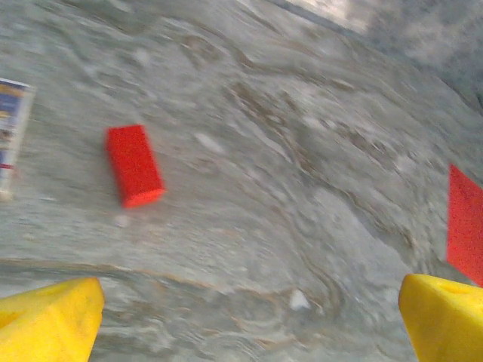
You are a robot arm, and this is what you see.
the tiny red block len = 6.5 centimeters.
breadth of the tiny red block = 3.6 centimeters.
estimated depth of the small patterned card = 20.8 centimeters.
